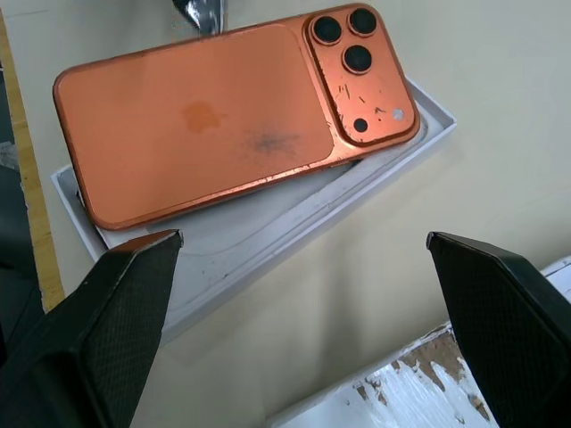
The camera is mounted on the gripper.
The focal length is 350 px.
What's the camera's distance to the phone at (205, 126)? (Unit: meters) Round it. 0.15
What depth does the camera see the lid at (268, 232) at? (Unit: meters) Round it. 0.16
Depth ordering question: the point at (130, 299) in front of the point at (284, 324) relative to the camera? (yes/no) yes
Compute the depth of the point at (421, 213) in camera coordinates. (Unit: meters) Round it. 0.17
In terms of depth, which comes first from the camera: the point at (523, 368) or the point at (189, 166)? point at (523, 368)
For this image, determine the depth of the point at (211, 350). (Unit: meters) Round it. 0.15
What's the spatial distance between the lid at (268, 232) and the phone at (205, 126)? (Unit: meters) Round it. 0.05
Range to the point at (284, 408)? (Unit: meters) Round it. 0.14
